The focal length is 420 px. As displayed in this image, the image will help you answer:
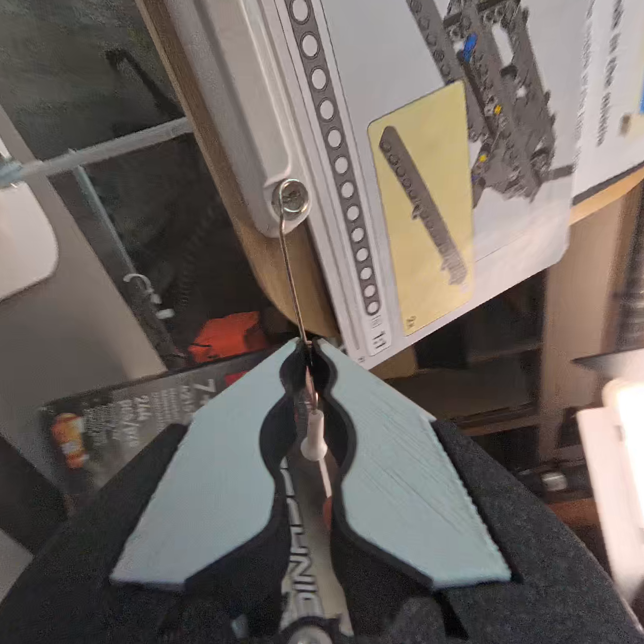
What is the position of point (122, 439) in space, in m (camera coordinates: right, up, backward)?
(-0.101, -0.062, -0.199)

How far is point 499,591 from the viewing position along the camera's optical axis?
5.7 centimetres

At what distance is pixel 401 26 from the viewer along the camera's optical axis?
0.139 meters

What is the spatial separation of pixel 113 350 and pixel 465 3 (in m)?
0.264

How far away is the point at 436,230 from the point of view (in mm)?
171

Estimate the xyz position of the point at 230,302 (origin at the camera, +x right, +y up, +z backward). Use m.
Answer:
(-0.481, 0.064, -2.174)

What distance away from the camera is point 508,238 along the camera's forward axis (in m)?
0.189

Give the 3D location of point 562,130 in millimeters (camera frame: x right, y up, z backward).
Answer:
(94, 71, -181)

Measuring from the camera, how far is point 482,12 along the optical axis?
0.149 meters

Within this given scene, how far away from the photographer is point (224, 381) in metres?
0.196

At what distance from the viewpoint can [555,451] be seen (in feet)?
14.375

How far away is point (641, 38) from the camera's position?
0.182 metres

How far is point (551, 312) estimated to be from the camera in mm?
3804
